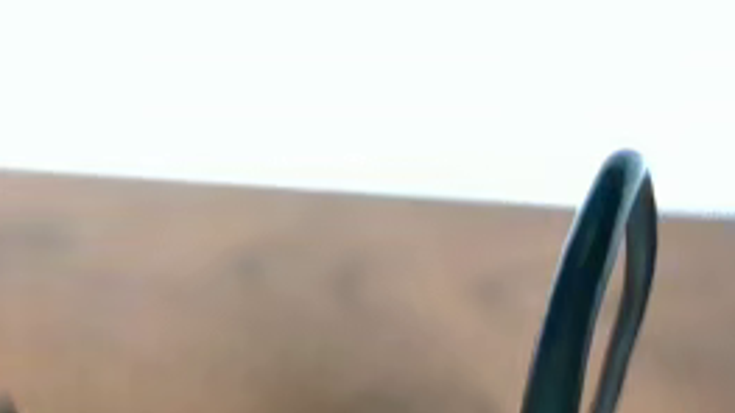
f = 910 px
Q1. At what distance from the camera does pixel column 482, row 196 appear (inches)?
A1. From the viewpoint of this photo, pixel column 482, row 196 is 28.2 inches away.

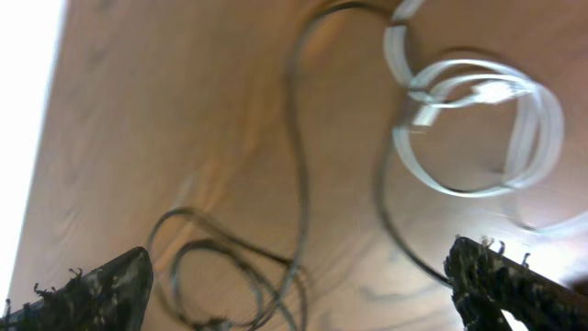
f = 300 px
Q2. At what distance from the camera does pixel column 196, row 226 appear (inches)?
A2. From the viewpoint of this photo, pixel column 196, row 226 is 15.6 inches away.

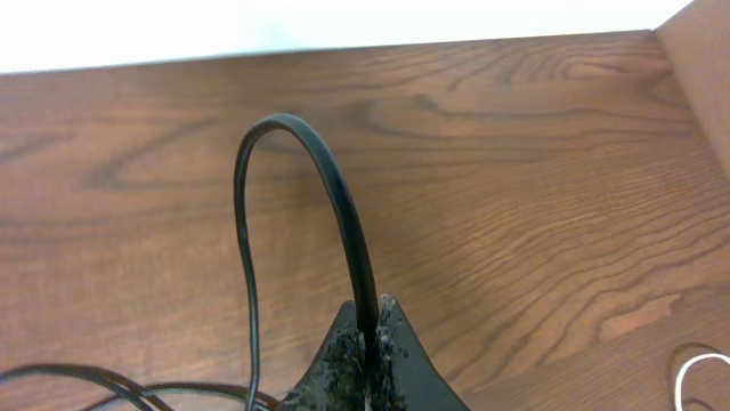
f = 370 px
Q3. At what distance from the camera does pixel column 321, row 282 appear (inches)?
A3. From the viewpoint of this photo, pixel column 321, row 282 is 12.3 inches away.

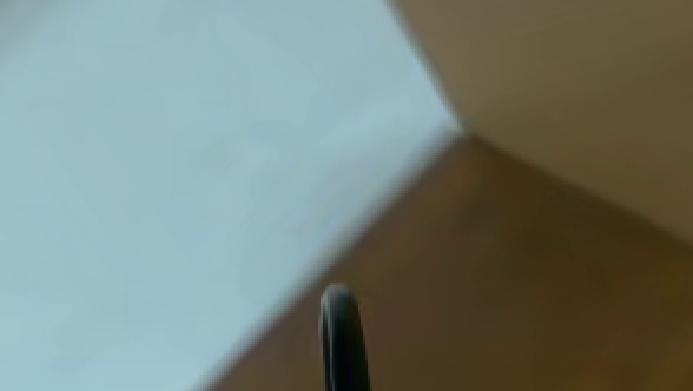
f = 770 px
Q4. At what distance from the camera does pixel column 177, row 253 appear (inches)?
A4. From the viewpoint of this photo, pixel column 177, row 253 is 24.9 inches away.

